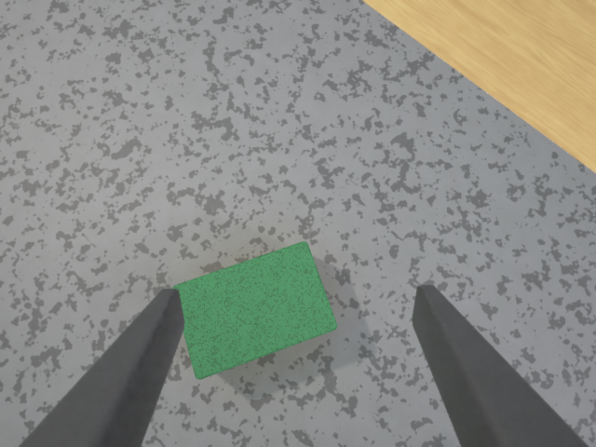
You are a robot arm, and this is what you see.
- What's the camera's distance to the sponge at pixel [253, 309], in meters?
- 0.232 meters
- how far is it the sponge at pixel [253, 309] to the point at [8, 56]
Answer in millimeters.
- 303 millimeters
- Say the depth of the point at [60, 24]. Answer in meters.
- 0.326 meters
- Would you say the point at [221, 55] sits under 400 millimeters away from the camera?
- yes
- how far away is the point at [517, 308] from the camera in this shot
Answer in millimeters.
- 274 millimeters
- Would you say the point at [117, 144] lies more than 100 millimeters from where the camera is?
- yes
